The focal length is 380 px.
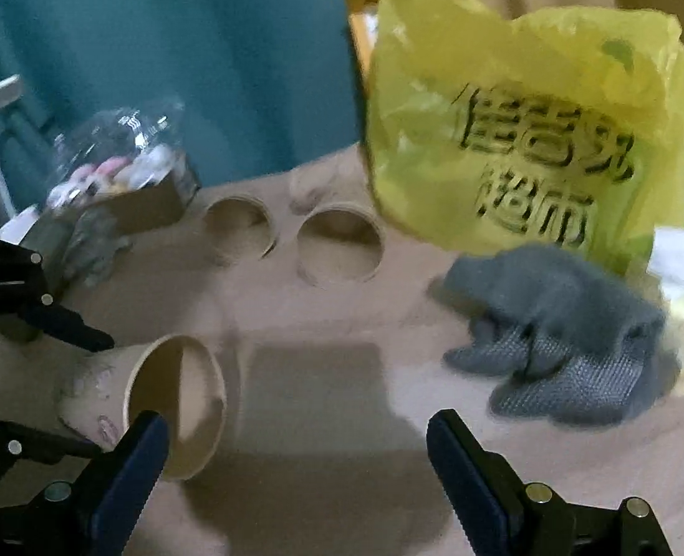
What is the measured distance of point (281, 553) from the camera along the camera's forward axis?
16.0 cm

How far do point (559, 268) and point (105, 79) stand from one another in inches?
23.04

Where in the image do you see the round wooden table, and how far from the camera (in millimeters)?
[335, 525], 171 millimeters

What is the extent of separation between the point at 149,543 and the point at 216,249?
283mm

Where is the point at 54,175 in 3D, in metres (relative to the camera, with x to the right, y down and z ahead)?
(-0.436, -0.173, 0.457)

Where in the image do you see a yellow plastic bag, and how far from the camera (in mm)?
(522, 131), 275 mm

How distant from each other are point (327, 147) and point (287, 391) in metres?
0.388

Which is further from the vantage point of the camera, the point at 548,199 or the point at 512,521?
the point at 548,199

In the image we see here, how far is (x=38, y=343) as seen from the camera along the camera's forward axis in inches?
12.10

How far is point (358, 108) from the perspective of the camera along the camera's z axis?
483 millimetres

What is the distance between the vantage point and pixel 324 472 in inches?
7.72

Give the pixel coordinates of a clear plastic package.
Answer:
(116, 163)

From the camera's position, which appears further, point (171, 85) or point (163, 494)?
point (171, 85)

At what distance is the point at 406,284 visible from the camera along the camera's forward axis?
30.7 centimetres

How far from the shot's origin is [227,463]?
20.3 centimetres

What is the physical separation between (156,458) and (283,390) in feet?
0.515

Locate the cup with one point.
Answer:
[173,406]

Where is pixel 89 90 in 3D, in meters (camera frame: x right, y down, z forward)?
(-0.356, -0.288, 0.425)

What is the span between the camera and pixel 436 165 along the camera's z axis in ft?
1.092

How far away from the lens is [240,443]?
21.4cm

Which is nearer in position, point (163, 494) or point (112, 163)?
point (163, 494)
